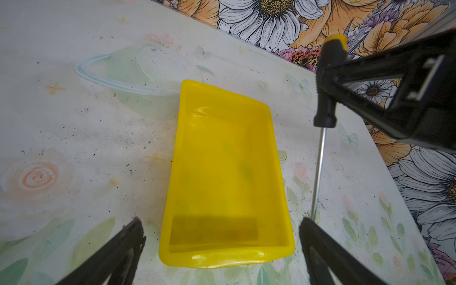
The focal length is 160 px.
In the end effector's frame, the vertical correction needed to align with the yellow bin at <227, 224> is 151 millimetres down.
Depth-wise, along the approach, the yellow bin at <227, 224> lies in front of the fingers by 116 millimetres.
